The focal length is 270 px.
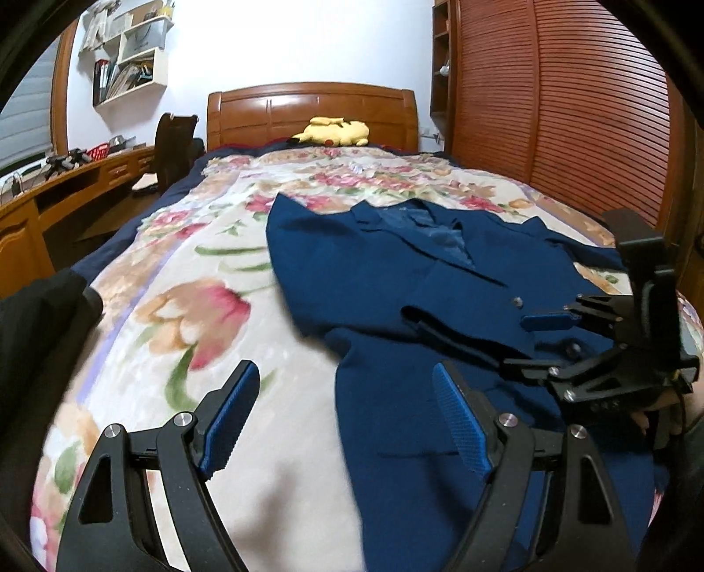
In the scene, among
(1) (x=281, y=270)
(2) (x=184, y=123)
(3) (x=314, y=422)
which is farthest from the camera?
(2) (x=184, y=123)

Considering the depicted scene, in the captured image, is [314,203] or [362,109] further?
[362,109]

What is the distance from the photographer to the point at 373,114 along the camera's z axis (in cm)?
150.5

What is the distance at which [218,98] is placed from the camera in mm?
1257

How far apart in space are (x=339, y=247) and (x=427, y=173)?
2.972 ft

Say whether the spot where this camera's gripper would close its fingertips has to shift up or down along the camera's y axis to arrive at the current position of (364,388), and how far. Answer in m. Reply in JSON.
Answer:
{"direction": "down", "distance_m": 0.028}

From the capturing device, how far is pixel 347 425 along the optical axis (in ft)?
0.503

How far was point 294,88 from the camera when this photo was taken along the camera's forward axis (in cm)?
134.6

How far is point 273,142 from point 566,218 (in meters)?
1.474

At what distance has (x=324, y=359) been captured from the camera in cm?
21.9

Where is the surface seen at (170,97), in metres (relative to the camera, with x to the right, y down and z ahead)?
(-1.175, -1.329, 1.168)

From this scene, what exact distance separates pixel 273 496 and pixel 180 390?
0.115 meters

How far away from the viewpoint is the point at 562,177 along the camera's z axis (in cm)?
73.0

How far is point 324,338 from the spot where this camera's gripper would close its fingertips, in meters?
0.099

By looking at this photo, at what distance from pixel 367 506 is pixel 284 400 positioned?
9.7cm

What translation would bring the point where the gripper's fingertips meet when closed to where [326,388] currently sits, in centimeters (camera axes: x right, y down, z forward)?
(-1.3, 3.4, 6.3)

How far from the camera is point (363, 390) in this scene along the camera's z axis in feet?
0.576

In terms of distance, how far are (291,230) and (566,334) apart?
0.317 m

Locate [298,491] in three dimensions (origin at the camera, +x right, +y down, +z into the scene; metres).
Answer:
(-0.027, 0.113, 0.126)

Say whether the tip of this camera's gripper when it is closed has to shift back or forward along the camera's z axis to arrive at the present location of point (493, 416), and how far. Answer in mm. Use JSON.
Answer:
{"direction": "back", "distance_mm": 60}

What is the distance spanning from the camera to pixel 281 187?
741 mm

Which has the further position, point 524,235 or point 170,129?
point 170,129

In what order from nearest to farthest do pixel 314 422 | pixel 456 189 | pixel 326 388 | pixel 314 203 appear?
pixel 314 422, pixel 326 388, pixel 314 203, pixel 456 189

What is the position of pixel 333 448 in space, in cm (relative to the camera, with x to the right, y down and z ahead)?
(-0.7, 9.6, 15.3)

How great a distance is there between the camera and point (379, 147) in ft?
4.776

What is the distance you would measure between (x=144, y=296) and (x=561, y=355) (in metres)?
0.477

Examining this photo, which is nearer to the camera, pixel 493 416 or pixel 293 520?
pixel 493 416
